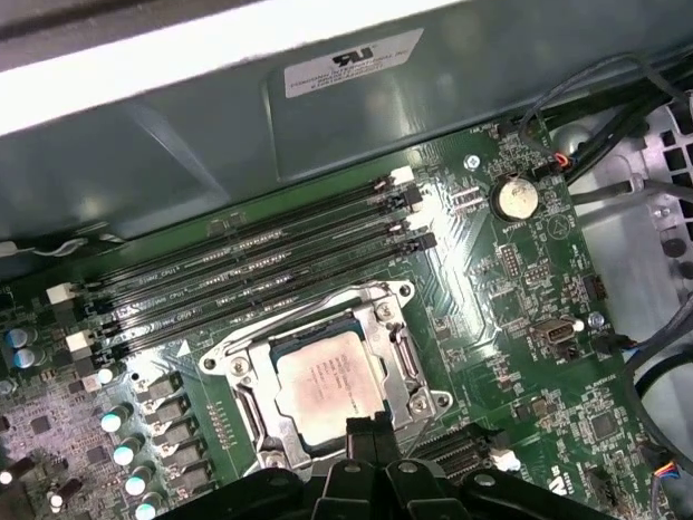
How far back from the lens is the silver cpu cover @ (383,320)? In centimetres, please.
Depth: 20.0 centimetres.
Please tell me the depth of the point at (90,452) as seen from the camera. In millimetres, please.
Somewhere near 188 millimetres.
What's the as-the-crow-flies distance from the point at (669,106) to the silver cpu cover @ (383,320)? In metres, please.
~0.181 metres
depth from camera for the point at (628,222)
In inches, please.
9.5 inches or so.
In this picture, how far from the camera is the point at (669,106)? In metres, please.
It's 0.222 metres away.
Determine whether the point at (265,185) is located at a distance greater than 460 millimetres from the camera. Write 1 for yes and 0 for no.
0
